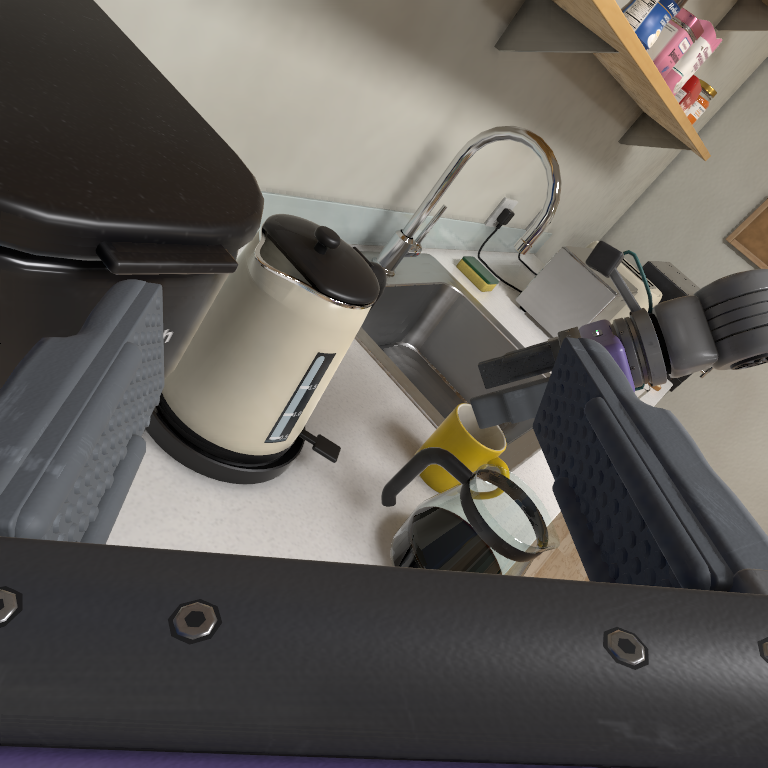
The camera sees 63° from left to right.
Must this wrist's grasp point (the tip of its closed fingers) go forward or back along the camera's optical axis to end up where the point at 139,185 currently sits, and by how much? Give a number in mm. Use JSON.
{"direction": "forward", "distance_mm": 93}

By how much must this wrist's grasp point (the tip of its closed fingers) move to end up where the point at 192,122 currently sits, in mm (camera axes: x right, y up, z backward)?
(-95, 131, -171)

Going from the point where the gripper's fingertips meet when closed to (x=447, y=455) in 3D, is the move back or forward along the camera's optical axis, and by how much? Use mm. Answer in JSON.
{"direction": "forward", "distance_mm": 464}

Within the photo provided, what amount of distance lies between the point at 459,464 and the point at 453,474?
12 millimetres

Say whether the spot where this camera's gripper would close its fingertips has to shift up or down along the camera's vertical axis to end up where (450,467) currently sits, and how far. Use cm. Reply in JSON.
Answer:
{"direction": "down", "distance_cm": 8.8}

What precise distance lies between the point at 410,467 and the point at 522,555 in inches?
5.42

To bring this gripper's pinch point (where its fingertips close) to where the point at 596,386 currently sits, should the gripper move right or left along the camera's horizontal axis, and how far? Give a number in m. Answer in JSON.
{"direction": "right", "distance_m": 0.051}

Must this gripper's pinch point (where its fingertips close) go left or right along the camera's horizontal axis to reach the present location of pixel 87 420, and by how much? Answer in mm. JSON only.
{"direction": "left", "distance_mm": 41}

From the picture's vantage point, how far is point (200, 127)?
0.33 metres

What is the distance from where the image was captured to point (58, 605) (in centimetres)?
5.7

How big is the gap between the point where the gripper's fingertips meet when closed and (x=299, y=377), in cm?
40.6

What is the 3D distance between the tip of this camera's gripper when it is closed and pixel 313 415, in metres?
0.60

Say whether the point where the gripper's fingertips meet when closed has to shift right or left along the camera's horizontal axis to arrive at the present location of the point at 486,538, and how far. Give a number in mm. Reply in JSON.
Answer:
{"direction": "right", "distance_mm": 100}

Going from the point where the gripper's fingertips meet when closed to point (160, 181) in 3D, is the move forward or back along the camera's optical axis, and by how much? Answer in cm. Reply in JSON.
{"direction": "forward", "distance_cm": 10.6}

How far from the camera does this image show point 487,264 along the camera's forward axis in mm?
1682

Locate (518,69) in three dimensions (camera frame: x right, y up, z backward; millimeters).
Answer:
(247, 577, -1139)

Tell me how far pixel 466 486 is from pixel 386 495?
9.4cm

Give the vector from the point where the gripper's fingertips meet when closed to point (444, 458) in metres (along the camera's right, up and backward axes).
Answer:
(0.065, -0.080, -0.463)

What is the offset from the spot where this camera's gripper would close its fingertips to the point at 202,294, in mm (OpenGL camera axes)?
(-80, 36, -139)

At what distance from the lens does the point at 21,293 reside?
0.721ft
